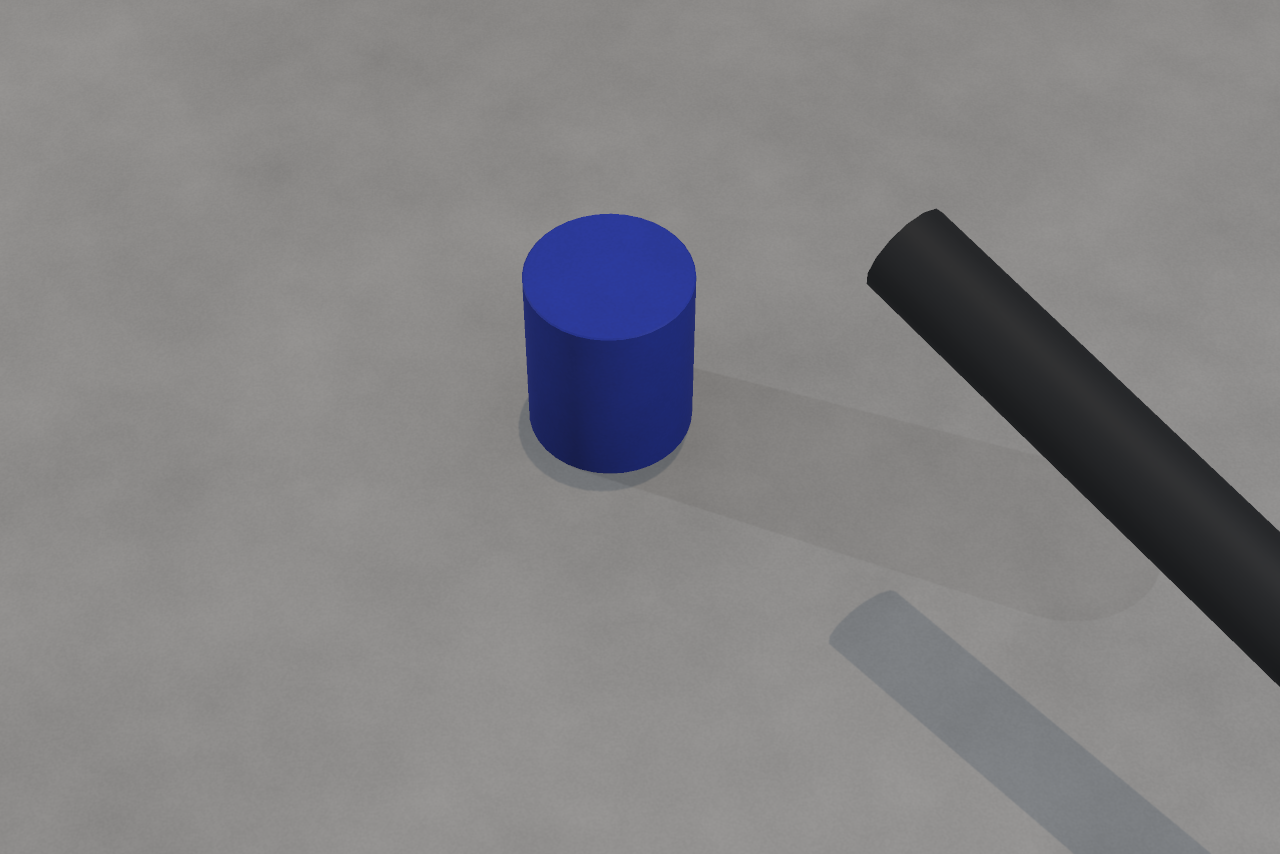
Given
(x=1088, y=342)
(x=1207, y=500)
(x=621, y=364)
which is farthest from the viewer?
(x=1088, y=342)

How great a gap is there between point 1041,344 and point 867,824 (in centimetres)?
12.9

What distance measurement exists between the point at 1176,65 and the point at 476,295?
228 millimetres

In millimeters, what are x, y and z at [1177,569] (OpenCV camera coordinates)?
(105, 28, 450)

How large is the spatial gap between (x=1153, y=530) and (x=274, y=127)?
0.325 m

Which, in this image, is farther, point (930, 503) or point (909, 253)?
point (930, 503)

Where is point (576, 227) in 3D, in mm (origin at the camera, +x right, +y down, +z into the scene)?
(-16, -50, 576)

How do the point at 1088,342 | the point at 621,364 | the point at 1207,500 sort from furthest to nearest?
1. the point at 1088,342
2. the point at 621,364
3. the point at 1207,500

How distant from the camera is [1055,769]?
53.6 centimetres

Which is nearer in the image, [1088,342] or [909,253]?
[909,253]

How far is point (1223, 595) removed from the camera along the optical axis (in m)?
0.444

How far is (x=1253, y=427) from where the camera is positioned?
1.975 ft

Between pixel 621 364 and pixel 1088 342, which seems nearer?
pixel 621 364

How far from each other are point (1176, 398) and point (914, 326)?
15.7 cm

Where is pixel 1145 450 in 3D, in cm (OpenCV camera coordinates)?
(10.0, 0.5, 45.2)

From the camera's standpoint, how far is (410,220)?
25.60 inches

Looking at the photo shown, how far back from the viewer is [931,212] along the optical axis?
1.565 feet

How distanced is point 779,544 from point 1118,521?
0.444 ft

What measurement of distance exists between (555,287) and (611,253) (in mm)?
18

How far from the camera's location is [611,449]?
584mm

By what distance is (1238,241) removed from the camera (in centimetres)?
64.6

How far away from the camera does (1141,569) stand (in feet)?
1.879

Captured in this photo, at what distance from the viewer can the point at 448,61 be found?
2.275 feet
